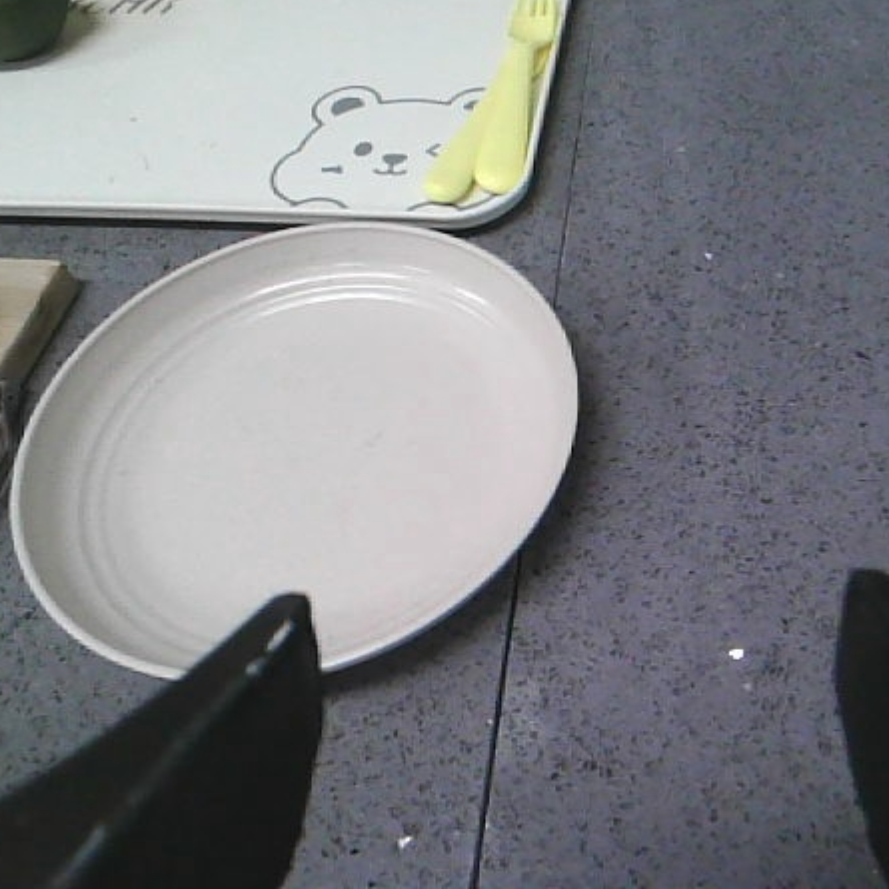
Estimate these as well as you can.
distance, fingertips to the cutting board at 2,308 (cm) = 38.4
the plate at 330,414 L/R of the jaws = left
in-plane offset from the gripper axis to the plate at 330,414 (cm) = 9.8 to the left and 7.3 down
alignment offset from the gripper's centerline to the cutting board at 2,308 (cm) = 24.0 to the left and 4.3 down
